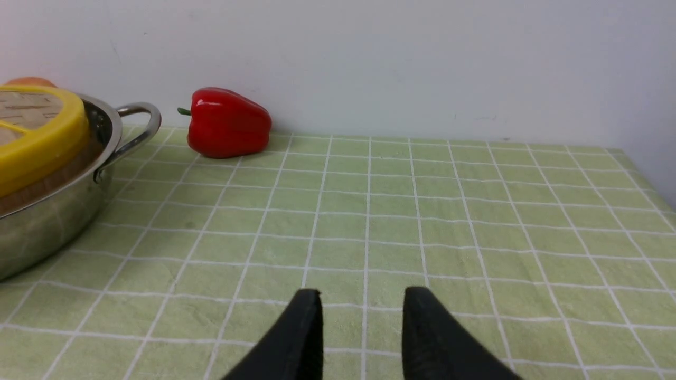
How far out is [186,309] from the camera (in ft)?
1.091

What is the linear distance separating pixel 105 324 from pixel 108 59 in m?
0.352

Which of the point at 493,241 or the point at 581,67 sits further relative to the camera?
the point at 581,67

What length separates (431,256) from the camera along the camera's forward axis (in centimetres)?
38.7

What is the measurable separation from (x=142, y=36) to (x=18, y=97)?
175 mm

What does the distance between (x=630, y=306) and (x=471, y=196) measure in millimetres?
168

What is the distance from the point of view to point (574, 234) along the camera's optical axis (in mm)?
416

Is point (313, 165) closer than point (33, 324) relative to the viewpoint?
No

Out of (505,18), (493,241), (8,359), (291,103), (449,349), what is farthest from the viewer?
(291,103)

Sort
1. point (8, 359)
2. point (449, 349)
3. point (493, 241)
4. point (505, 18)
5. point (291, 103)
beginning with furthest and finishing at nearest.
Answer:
1. point (291, 103)
2. point (505, 18)
3. point (493, 241)
4. point (8, 359)
5. point (449, 349)

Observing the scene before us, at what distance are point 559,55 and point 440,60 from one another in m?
0.124

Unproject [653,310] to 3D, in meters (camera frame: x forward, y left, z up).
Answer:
(0.338, -0.215, -0.078)

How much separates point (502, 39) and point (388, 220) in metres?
0.240

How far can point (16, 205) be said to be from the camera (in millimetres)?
326

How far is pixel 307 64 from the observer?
21.17 inches

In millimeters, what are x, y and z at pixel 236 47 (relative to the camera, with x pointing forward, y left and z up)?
(532, 123, 167)

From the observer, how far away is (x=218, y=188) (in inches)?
18.65

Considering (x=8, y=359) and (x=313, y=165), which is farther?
(x=313, y=165)

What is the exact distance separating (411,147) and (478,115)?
0.087 metres

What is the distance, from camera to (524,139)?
57.4 centimetres

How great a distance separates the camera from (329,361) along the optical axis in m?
0.297

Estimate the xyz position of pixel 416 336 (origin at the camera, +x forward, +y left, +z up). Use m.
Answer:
(0.101, -0.014, -0.029)

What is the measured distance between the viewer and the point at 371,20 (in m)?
0.505
